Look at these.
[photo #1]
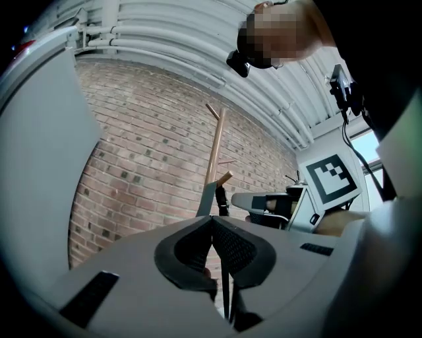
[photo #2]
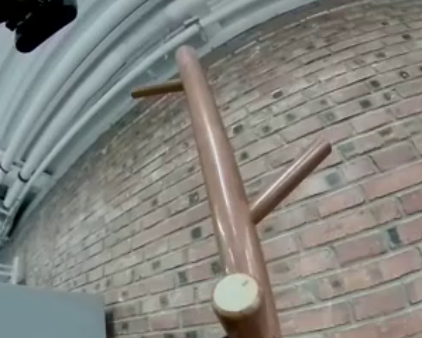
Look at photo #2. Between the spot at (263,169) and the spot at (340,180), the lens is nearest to the spot at (340,180).
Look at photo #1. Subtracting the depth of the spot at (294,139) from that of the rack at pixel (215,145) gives -111 cm.
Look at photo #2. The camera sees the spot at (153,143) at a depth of 96 cm.
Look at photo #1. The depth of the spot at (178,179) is 60 cm.
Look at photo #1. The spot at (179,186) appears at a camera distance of 59 cm.
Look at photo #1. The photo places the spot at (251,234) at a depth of 7 cm.
